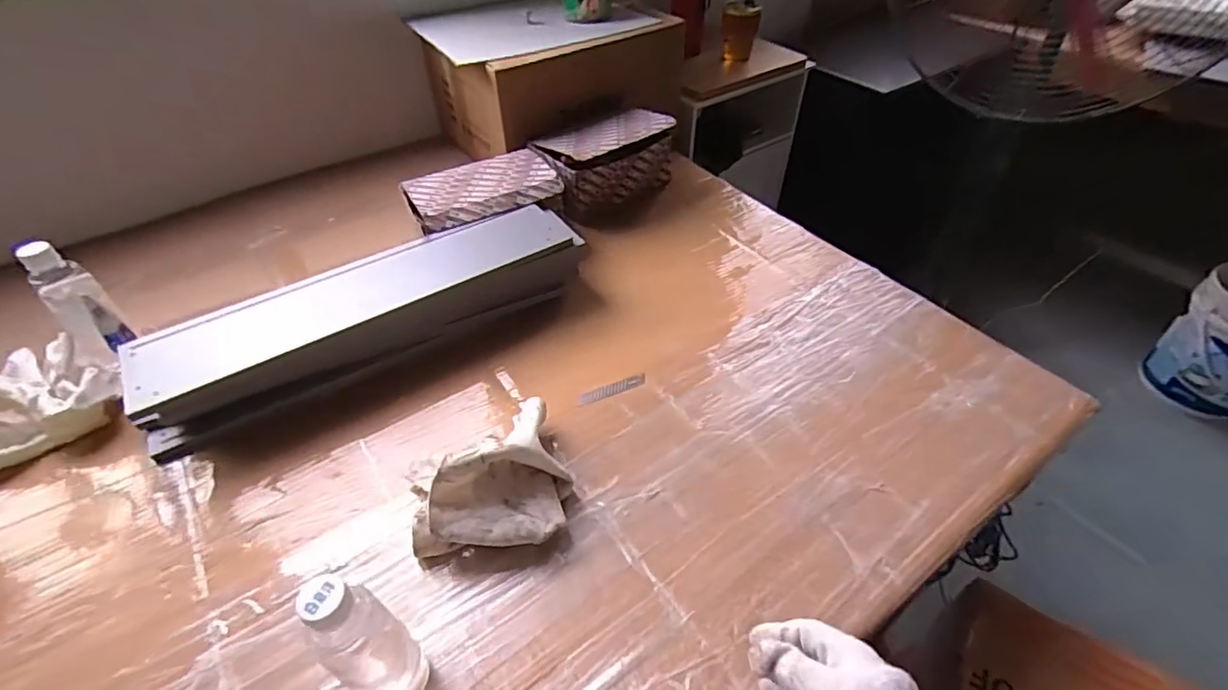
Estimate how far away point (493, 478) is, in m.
0.583
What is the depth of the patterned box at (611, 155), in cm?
106.4
